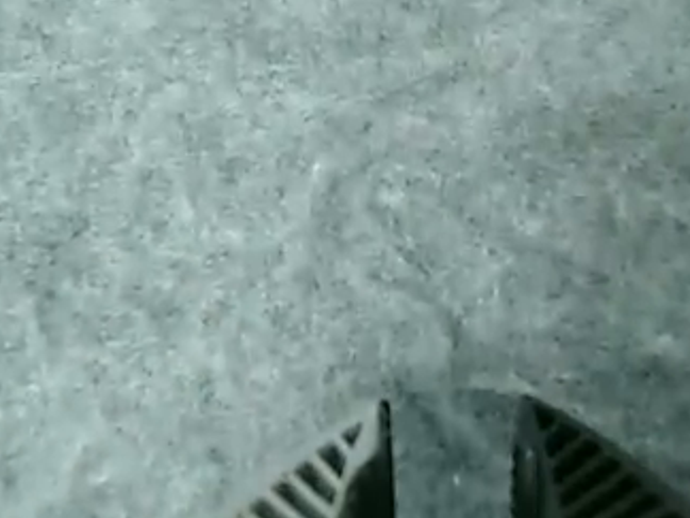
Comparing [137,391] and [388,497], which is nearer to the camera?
[388,497]

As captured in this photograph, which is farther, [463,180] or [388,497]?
[463,180]

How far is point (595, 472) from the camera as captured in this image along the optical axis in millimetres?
110

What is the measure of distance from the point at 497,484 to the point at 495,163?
0.162 feet

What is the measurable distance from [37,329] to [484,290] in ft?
0.22

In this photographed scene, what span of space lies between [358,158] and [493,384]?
41 millimetres

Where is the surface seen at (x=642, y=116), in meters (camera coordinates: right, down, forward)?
(0.047, -0.023, 0.148)

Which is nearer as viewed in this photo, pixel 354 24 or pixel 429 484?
pixel 429 484

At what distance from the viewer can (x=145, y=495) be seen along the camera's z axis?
0.471ft

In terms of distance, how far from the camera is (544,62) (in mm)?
152

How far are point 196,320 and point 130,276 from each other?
0.01 meters

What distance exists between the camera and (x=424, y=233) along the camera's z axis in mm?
148

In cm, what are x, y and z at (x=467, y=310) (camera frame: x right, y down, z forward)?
(1.8, 0.8, 14.4)

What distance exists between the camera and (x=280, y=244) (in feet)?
0.49

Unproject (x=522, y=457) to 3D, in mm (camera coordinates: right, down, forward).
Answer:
(22, 25, 118)

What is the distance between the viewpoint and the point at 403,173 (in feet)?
0.49

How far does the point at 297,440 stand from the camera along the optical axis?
0.14 m

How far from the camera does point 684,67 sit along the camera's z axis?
0.15 meters

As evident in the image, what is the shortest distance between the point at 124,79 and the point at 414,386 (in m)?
0.07

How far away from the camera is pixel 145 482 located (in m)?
0.14
